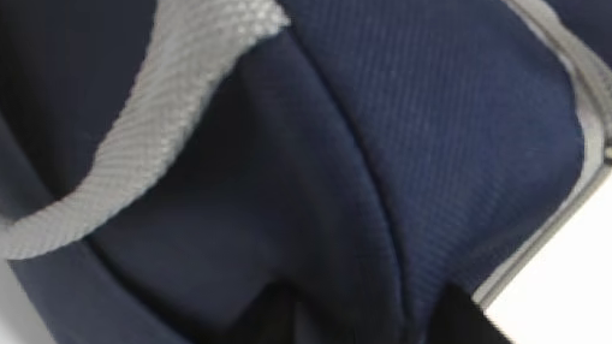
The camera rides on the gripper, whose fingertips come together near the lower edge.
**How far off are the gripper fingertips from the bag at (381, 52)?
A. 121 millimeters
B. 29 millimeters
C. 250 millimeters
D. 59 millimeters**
D.

